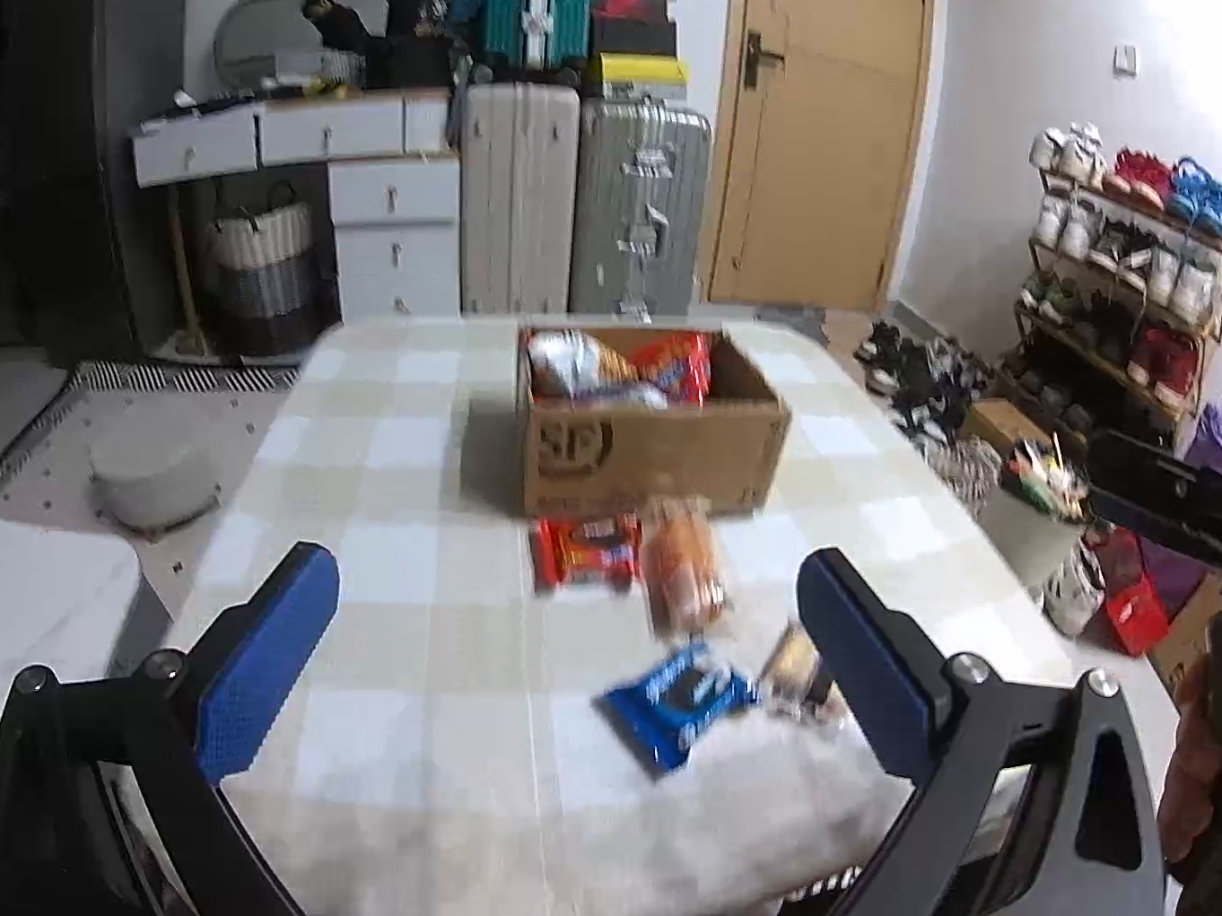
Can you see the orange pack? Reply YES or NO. YES
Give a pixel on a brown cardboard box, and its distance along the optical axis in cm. x=646, y=427, 47.1 centimeters
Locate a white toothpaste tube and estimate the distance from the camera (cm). This image doesn't seem to have a white toothpaste tube in it.
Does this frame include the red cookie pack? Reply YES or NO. YES
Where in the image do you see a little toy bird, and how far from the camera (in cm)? I can't tell, because I don't see any little toy bird.
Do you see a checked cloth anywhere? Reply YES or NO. YES
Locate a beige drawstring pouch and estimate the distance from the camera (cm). No beige drawstring pouch in view, so I can't say.
